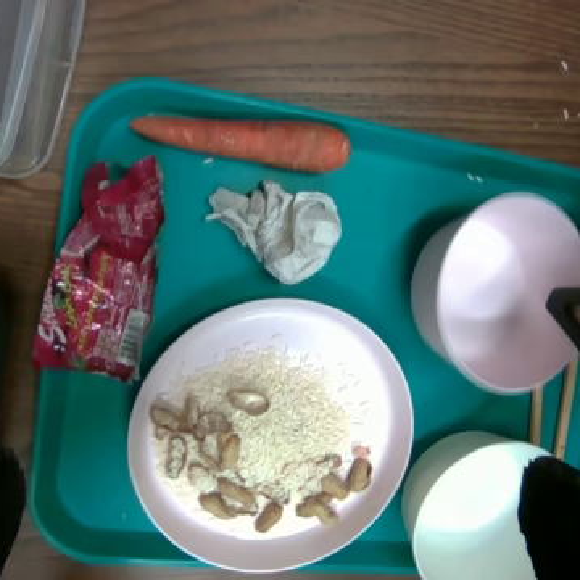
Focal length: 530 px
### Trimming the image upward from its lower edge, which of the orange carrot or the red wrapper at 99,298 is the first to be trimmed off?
the red wrapper

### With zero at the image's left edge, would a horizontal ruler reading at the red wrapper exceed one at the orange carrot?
no

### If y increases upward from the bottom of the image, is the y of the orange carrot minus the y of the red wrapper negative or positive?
positive

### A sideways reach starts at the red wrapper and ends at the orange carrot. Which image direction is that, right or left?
right

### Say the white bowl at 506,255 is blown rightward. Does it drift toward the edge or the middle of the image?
the edge

